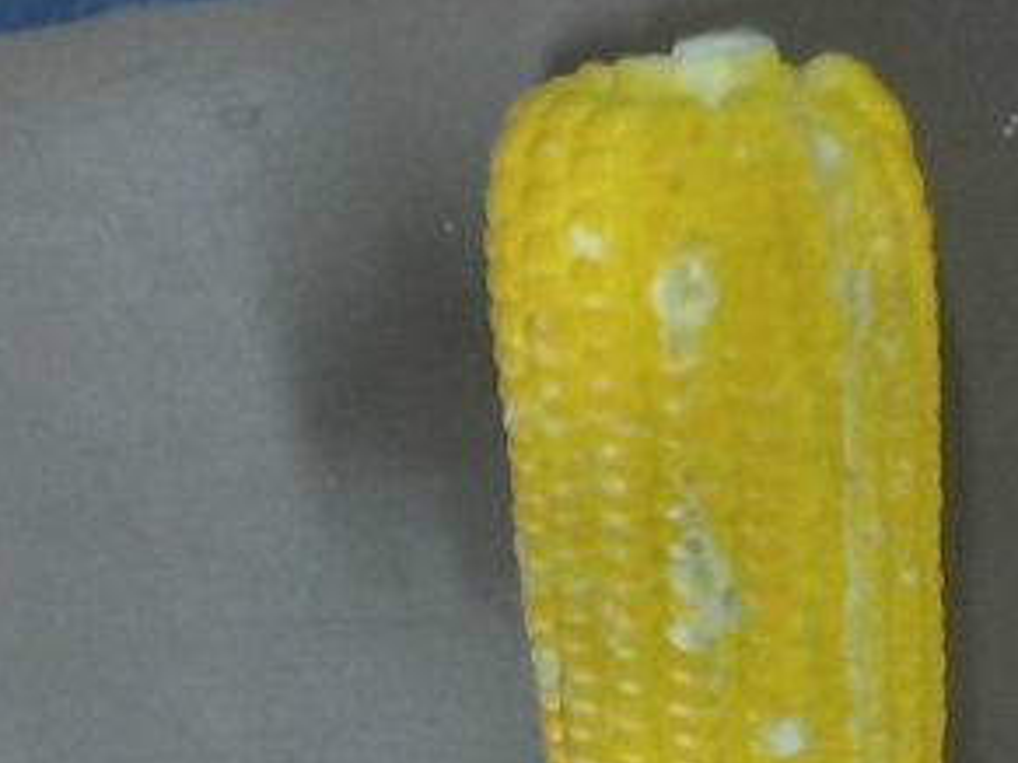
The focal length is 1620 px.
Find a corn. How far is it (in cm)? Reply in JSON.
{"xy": [711, 232], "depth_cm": 14.5}
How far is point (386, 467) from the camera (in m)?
0.189
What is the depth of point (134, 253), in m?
0.181
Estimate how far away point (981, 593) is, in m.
0.199
